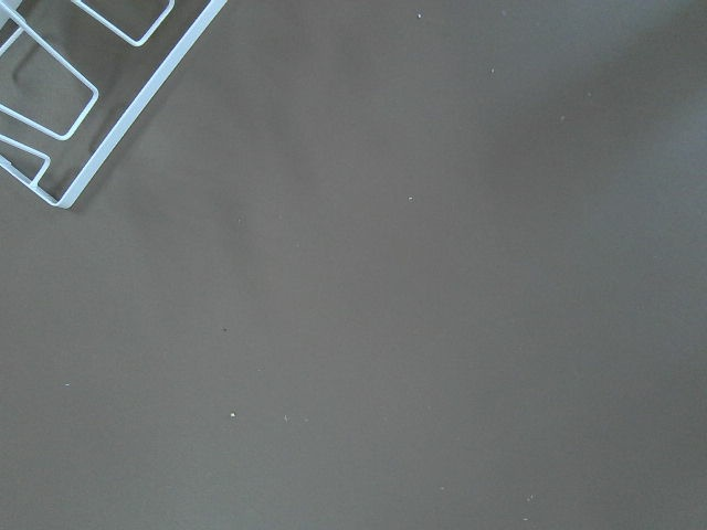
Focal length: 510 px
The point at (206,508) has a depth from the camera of 14.5 in.
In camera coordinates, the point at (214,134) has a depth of 14.8 in.
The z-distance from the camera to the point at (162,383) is 14.7 in.
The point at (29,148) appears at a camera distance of 13.8 in.
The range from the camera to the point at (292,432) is 14.5 in.
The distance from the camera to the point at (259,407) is 14.6 in.
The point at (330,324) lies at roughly 14.5 in from the camera.
